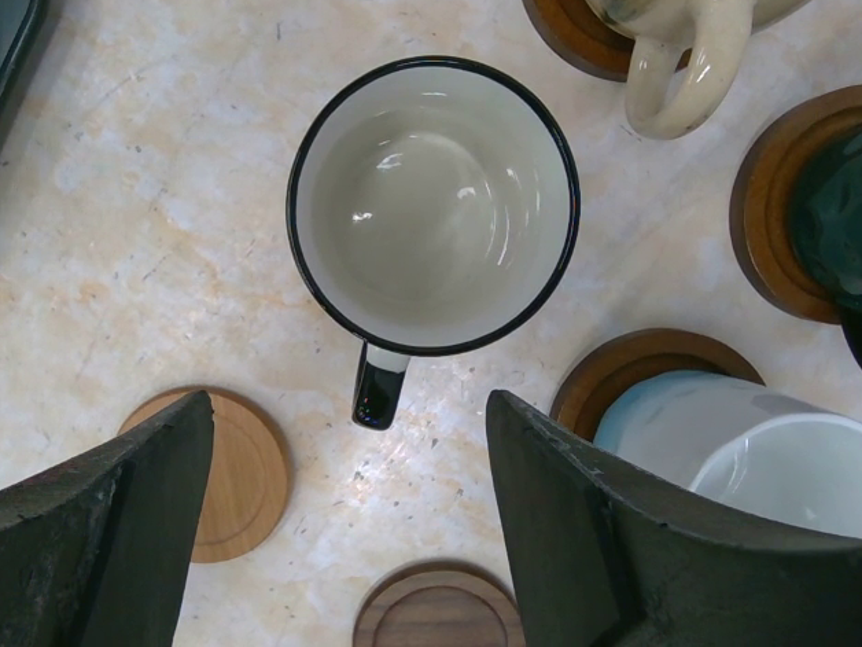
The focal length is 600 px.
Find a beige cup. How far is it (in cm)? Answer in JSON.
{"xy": [678, 18], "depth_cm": 20.5}
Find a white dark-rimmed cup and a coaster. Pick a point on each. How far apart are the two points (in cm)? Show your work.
White dark-rimmed cup: pixel (435, 187), depth ≈ 27.3 cm
Coaster: pixel (250, 478), depth ≈ 29.1 cm
Gap across the image ≈ 16.5 cm
Depth gap = 29.1 - 27.3 = 1.8 cm
Straight-line distance = √(gap across the image² + depth gap²) = √(16.5² + 1.8²) = 16.6 cm
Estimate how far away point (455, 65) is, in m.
0.174
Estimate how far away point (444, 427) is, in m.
0.295
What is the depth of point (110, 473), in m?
0.090
